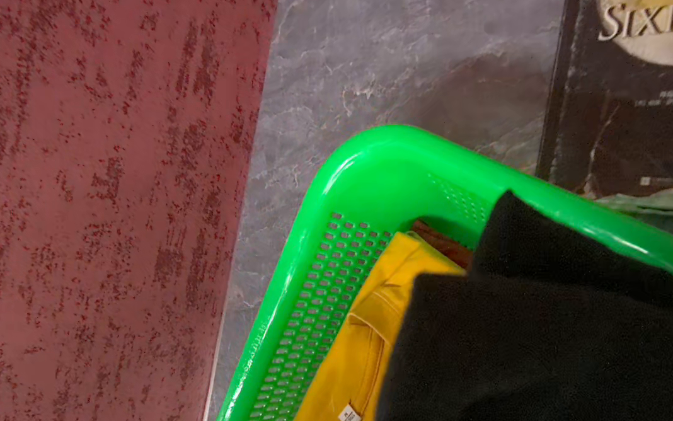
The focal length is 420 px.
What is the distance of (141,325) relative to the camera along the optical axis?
1.689 ft

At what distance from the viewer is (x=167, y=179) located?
0.53 m

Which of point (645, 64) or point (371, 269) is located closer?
point (645, 64)

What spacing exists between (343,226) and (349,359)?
93 millimetres

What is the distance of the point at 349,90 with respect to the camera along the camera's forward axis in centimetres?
42.7

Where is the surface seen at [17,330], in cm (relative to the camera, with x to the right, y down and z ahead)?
(-28.7, 10.7, 43.6)

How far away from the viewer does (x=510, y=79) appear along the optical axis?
314 mm

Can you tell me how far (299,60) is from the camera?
1.596ft

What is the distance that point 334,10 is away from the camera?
46.1cm

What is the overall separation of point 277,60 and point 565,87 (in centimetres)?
33.1

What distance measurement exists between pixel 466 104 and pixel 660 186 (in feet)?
0.51

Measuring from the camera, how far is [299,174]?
455mm

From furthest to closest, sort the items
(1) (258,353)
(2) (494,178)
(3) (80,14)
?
(3) (80,14), (1) (258,353), (2) (494,178)

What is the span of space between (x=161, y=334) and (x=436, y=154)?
1.406 ft

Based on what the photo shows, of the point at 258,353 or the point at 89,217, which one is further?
the point at 89,217

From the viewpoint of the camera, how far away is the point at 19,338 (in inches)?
17.27

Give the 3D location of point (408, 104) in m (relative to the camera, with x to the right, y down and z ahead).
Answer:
(0.064, -0.084, 0.376)

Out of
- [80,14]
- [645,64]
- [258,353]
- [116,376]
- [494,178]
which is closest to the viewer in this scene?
[494,178]

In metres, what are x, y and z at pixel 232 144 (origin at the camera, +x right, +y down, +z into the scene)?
(-0.124, -0.073, 0.583)

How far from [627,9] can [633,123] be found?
0.07m

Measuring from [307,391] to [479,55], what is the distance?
28.0 centimetres

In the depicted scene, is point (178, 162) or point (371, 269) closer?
point (371, 269)

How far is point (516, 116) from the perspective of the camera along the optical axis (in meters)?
0.30
